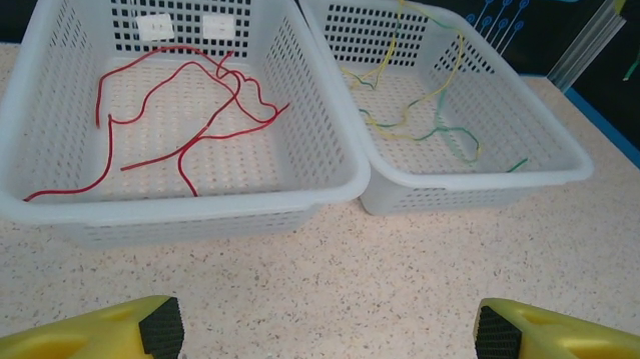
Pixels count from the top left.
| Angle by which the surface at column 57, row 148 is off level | 77 degrees |
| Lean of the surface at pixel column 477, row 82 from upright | 14 degrees |
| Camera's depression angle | 47 degrees |
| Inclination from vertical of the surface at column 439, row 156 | 89 degrees |
